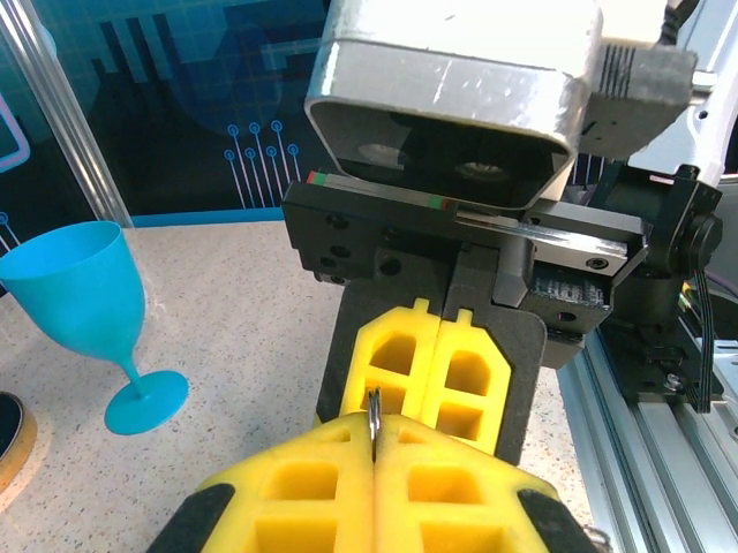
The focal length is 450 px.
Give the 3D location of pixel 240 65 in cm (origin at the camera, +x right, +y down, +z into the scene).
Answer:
(-18.7, -30.7, 64.9)

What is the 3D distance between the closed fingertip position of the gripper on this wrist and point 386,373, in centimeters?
2.0

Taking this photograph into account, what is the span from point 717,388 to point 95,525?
1.540ft

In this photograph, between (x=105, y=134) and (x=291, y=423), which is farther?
(x=105, y=134)

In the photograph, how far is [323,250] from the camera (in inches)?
5.53

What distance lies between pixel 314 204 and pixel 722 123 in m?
0.324

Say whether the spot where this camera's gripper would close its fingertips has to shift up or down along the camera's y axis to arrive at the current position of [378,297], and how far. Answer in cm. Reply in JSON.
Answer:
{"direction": "up", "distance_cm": 2.9}

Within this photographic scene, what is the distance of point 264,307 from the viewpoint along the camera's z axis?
0.515 m

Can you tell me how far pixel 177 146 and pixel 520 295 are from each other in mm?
749

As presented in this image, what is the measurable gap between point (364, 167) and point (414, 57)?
0.117ft

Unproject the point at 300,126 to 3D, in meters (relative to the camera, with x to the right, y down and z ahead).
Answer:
(-0.105, -0.229, 0.686)

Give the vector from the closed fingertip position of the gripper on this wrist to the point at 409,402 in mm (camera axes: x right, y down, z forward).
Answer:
(9, -4, 15)

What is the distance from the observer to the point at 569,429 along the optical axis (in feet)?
1.088

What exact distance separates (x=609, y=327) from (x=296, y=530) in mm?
410

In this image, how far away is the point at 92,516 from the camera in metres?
0.323

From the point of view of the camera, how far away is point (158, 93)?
0.691 metres

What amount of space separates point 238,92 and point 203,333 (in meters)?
0.385

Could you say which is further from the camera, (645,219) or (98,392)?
(98,392)

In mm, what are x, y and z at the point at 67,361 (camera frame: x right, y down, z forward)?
(-324, 92, 478)

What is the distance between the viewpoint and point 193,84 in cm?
67.5

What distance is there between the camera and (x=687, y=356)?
1.189 ft

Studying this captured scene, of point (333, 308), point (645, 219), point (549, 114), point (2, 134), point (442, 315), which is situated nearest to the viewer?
point (549, 114)

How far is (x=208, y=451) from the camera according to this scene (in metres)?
0.359

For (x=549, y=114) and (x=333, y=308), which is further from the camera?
(x=333, y=308)

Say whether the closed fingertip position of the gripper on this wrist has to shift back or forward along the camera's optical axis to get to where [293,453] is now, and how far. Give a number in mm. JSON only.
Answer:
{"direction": "back", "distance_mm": 19}

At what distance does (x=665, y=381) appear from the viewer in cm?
34.5

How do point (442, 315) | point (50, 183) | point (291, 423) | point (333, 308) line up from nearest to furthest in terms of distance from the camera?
1. point (442, 315)
2. point (291, 423)
3. point (333, 308)
4. point (50, 183)
